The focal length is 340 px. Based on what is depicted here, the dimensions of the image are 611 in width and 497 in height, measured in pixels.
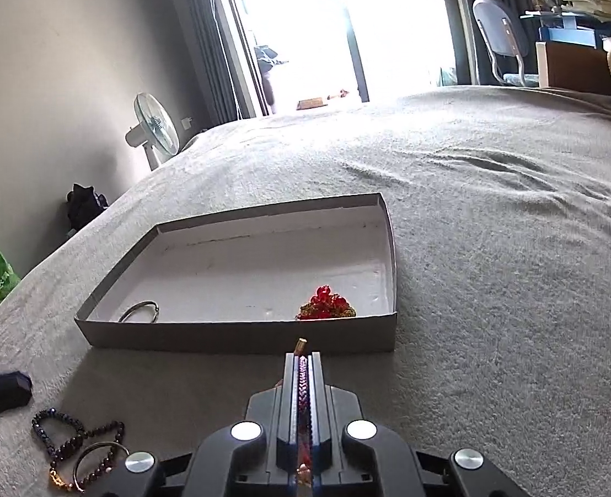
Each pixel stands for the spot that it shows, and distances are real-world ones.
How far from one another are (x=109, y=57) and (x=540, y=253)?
7.521ft

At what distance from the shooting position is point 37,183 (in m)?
1.241

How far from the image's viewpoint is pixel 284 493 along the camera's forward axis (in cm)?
6.2

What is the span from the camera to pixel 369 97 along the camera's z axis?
2544mm

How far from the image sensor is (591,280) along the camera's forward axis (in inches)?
8.74

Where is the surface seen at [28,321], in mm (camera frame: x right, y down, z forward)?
(-396, 92, 357)

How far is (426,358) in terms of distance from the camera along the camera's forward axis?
20.9 centimetres

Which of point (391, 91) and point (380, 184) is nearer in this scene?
point (380, 184)

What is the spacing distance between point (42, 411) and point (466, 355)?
0.355 metres

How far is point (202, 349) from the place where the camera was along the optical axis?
9.85 inches

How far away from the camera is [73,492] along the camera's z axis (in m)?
0.144

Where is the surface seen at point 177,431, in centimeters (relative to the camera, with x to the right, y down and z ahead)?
(-8.7, 12.2, 19.4)

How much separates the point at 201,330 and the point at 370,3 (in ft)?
9.063

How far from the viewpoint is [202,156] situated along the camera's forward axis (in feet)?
2.799

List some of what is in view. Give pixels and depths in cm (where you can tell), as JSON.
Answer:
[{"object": "plain ring", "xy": [139, 313]}, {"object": "wide grey bed", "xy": [524, 252], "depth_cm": 27.3}]

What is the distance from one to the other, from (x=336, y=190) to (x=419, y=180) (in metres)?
0.120

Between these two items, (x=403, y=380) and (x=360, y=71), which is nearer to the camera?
(x=403, y=380)

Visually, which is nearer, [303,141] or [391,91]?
[303,141]
